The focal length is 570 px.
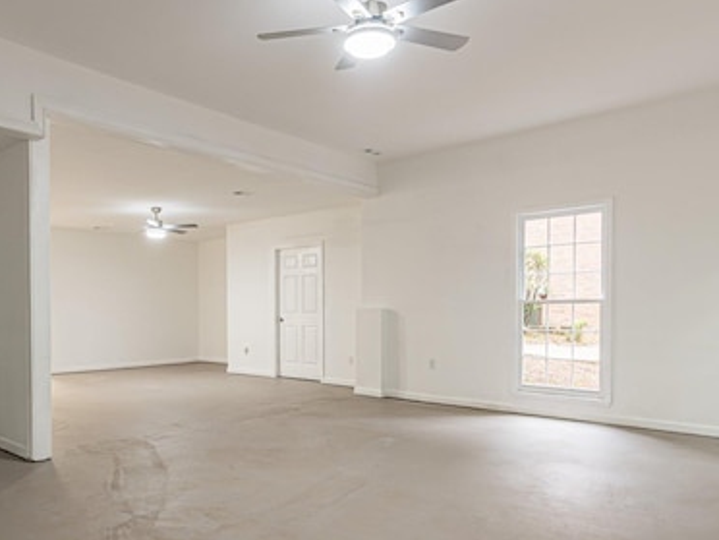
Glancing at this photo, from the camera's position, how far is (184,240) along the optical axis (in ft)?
37.4

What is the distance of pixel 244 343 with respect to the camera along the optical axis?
9.74 meters

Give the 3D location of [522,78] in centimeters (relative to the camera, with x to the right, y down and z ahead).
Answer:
(124, -150, 488)

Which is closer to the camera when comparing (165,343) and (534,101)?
(534,101)

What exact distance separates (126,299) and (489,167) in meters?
7.03

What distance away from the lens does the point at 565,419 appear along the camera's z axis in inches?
236

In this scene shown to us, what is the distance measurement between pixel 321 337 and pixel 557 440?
170 inches

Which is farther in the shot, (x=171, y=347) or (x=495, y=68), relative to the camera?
(x=171, y=347)

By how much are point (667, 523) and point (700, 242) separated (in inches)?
119

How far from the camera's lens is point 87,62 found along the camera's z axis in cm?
407

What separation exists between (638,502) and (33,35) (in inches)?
188

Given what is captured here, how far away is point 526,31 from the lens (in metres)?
4.06

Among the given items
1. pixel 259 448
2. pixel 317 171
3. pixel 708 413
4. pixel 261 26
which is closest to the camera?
pixel 261 26

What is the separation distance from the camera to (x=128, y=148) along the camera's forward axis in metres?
5.23

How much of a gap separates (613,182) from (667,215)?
1.83 ft

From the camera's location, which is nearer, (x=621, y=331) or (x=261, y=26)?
(x=261, y=26)

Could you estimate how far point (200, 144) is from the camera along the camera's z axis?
509cm

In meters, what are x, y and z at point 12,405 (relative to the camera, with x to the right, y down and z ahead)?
(-2.71, 1.05, 4.04)

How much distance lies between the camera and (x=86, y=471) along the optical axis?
3.65 meters

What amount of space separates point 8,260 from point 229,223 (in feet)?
19.0

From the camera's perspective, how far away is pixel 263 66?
14.2ft

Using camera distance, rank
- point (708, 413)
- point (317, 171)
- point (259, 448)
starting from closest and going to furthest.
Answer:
point (259, 448) → point (708, 413) → point (317, 171)

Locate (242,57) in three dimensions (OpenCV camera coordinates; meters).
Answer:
(-0.87, -1.53, 4.15)
